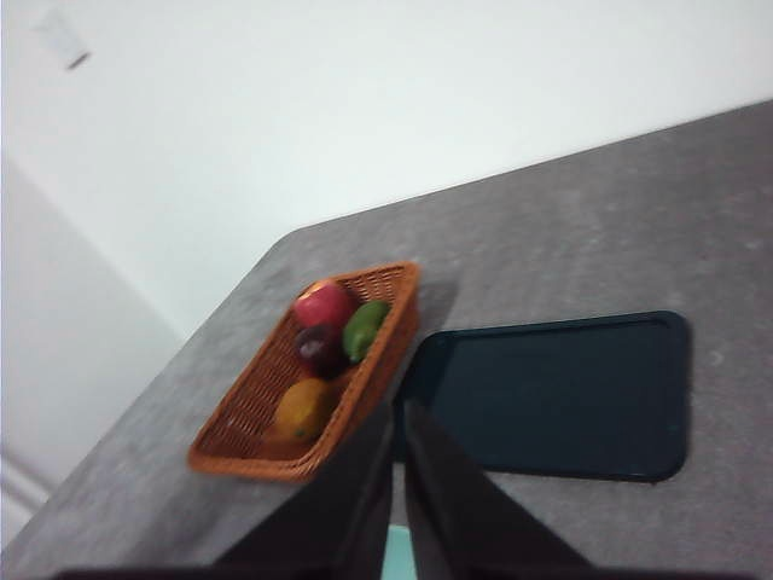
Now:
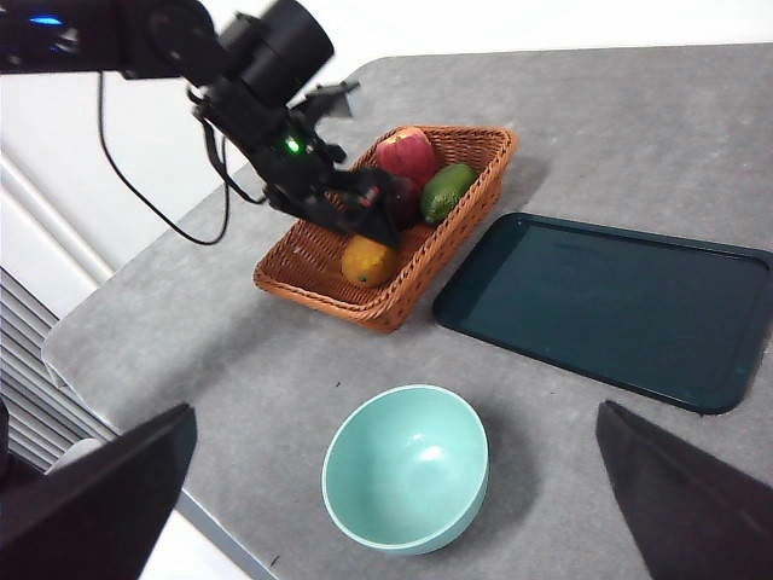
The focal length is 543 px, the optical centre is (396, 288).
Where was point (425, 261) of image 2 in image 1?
[356, 398]
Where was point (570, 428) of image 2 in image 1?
hidden
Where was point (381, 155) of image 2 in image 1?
[297, 311]
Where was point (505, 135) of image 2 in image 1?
[408, 267]
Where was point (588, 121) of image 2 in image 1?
[482, 239]
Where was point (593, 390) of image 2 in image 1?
[545, 488]
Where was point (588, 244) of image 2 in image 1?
[507, 345]
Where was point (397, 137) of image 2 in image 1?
[311, 291]
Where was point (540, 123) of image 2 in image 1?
[441, 251]
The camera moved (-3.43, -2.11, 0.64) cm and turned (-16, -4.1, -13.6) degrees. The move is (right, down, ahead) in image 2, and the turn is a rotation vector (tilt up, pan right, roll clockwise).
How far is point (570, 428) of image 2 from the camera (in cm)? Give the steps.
In image 1: hidden, so can't triangulate
Depth by eye ≈ 40.9 cm
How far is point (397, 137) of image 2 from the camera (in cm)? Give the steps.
In image 1: (311, 291)
Lens distortion: small
Corrected for the turn = (311, 291) rotated by (16, 4.1, 13.6) degrees = (368, 121)
Parallax in x = 368 - 397 = -29 px
Pixels from centre = 368 - 396 = -28 px
Depth = (focal length * move right - pixels from centre * move ahead) / parallax = (543 * (-3.43) - (-28) * 0.64) / (-29) = (-1862.49 - (-17.92)) / (-29) = -1844.57 / (-29) = 63.6 cm
